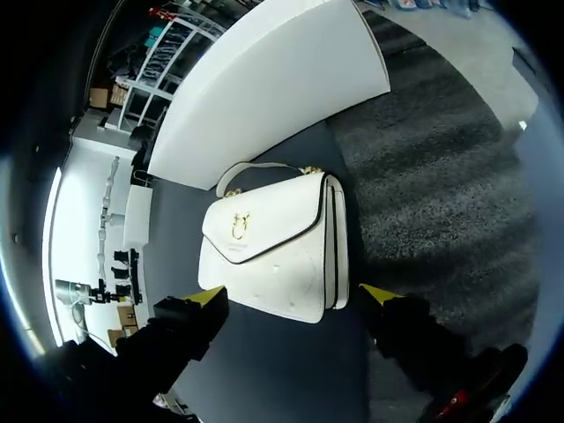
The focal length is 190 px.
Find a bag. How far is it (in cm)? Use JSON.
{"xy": [274, 252], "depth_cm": 16.0}
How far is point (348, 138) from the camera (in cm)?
20.0
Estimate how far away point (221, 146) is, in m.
0.251
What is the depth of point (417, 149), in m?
0.151
